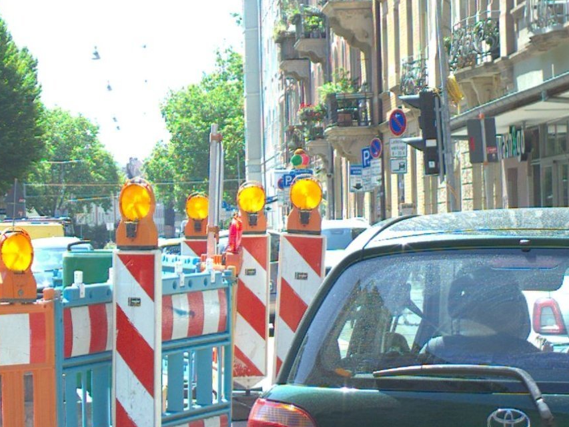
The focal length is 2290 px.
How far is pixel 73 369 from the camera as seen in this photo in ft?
38.3

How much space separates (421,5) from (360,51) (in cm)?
1777

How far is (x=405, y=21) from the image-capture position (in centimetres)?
6186

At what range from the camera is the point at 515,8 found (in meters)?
42.6

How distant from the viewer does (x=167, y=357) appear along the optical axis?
39.6ft

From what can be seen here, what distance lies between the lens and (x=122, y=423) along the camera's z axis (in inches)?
477

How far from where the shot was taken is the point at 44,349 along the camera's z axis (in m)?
11.5

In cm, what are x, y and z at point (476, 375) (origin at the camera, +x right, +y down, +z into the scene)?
(50, 42, 597)

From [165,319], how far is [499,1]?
33.4m

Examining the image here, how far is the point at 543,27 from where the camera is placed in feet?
128

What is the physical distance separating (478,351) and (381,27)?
189 feet

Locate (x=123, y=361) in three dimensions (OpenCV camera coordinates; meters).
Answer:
(-0.86, 0.78, 12.12)

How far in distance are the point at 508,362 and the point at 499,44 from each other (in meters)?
35.9

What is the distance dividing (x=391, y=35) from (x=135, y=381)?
51.9m

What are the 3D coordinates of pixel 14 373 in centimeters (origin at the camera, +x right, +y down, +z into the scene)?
(-138, 82, 1165)

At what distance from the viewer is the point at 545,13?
39.1m

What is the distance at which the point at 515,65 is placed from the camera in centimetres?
4145
